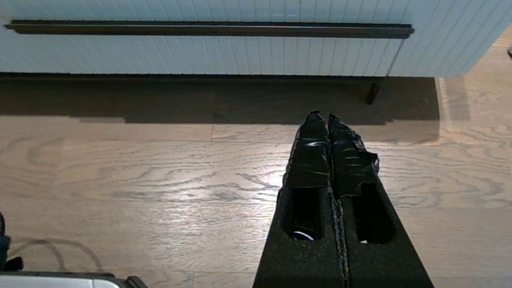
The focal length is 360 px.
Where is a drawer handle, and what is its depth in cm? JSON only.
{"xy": [209, 29], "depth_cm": 53.4}
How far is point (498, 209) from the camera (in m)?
0.709
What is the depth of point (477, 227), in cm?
69.6
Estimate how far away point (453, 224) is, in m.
0.697
